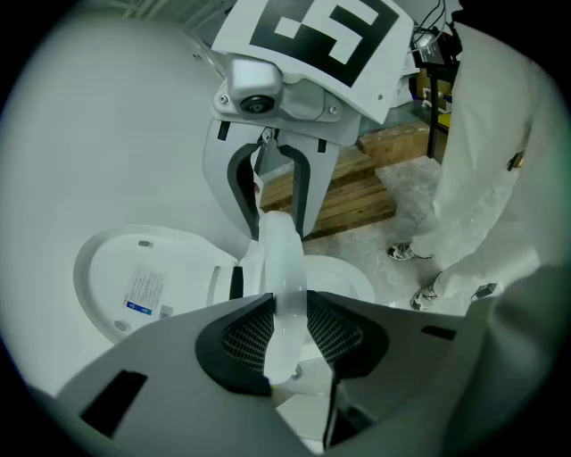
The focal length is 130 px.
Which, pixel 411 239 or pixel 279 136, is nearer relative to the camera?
pixel 279 136

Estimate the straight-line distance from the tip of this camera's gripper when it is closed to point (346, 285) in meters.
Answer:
0.446

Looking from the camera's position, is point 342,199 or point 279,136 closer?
point 279,136

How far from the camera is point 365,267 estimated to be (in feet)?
2.362

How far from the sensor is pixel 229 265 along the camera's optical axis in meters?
0.526

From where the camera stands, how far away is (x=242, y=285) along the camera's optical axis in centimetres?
47.3

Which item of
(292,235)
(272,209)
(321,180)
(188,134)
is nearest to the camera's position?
(321,180)

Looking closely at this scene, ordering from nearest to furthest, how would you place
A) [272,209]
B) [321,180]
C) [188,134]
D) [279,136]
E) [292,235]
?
[279,136], [321,180], [292,235], [188,134], [272,209]

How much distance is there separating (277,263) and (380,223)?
3.056ft

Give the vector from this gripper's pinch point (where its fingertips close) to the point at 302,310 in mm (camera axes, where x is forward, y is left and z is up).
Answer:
(-9, -5, -16)

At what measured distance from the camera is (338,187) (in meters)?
0.988

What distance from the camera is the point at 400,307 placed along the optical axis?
52.1 centimetres

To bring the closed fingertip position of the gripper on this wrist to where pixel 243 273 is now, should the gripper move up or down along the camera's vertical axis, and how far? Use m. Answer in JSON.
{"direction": "down", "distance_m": 0.132}

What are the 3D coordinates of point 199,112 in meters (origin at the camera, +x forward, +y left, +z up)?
(0.716, 0.642, 0.851)

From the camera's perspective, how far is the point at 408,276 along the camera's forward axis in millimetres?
579

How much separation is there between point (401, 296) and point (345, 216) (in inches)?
23.11

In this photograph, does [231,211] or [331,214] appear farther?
[331,214]

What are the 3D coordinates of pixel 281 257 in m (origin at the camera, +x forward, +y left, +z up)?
(0.121, 0.004, -0.028)

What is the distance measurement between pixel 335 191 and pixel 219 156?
3.351ft

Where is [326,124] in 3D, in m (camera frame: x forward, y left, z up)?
(0.077, -0.027, 0.070)

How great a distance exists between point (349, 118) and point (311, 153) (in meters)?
0.038

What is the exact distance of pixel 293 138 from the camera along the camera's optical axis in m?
0.084

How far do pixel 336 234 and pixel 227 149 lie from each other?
922 millimetres

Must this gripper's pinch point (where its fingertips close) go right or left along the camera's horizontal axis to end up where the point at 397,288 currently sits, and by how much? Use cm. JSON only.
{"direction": "right", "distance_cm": 60.6}

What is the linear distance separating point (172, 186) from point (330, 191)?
1014mm

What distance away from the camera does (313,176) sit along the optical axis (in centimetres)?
10.1

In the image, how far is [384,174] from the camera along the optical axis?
0.942 meters
